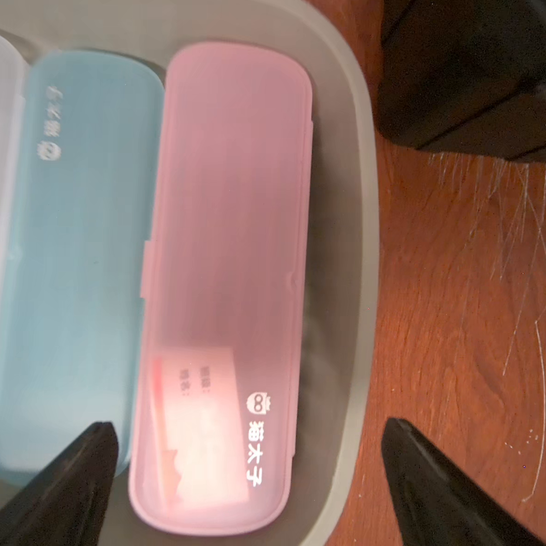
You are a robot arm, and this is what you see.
Operator: how far is the pink pencil case seen at (229, 231) away from the gripper tips
Give it in metres. Roughly is fine.
Robot: 0.09 meters
Operator: Lining up with the teal case seen at (76, 259) — what's the left/right and up/down move for the gripper (metres)? Roughly is fine.
Robot: Left 0.10 meters, up 0.02 meters
Operator: How much farther forward along the gripper's axis is the storage box seen at (363, 259) than the fingertips (metres)? Roughly is fine.
Robot: 0.06 meters
Operator: sideways offset the storage box seen at (363, 259) vs gripper
Give it in metres. Roughly is fine.
Robot: Right 0.05 meters
Operator: What distance is the teal case seen at (76, 259) from the camera at (metres)? Roughly is fine.
Robot: 0.16 meters
Operator: How much up-down offset separates the storage box seen at (363, 259) from the TCP's approach line in the tool frame (metres)? Roughly is fine.
Robot: Up 0.03 meters
